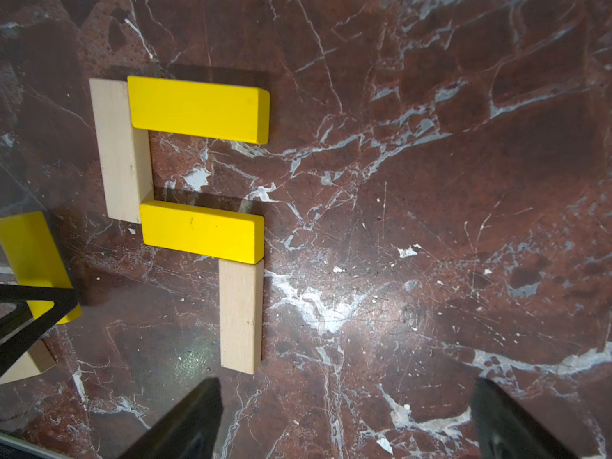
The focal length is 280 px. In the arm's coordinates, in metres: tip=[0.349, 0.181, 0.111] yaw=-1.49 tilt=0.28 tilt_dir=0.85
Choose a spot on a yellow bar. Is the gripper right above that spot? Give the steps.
Yellow bar: at (21, 231)
Going straight down, the gripper lands at: (377, 268)
Offset right in the picture ≈ -0.285 m
Offset up in the picture ≈ 0.013 m
Picture right, in the arm's axes = (cos(yaw), sin(yaw)) = (cos(-1.49), sin(-1.49)) = (0.081, -0.997)
Picture up, in the arm's axes = (-sin(yaw), cos(yaw)) = (0.997, 0.081)
Move = offset right × picture right + offset up × picture up = -0.285 × (0.081, -0.997) + 0.013 × (0.997, 0.081) = (-0.010, 0.285) m
Target = tip + move = (0.349, 0.181) + (-0.010, 0.285) = (0.339, 0.466) m
Distance to move = √((-0.010)² + 0.285²) = 0.285 m
Lined up (within 0.02 m)? 0.285 ≥ 0.02, so no
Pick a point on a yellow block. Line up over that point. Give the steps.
Yellow block: at (174, 106)
Going straight down, the gripper lands at: (377, 268)
Offset right in the picture ≈ -0.131 m
Offset up in the picture ≈ 0.098 m
Picture right, in the arm's axes = (cos(yaw), sin(yaw)) = (cos(-1.49), sin(-1.49)) = (0.081, -0.997)
Picture up, in the arm's axes = (-sin(yaw), cos(yaw)) = (0.997, 0.081)
Move = offset right × picture right + offset up × picture up = -0.131 × (0.081, -0.997) + 0.098 × (0.997, 0.081) = (0.087, 0.139) m
Target = tip + move = (0.349, 0.181) + (0.087, 0.139) = (0.436, 0.320) m
Distance to move = √(0.087² + 0.139²) = 0.164 m
Already lined up (within 0.02 m)? 0.164 ≥ 0.02, so no
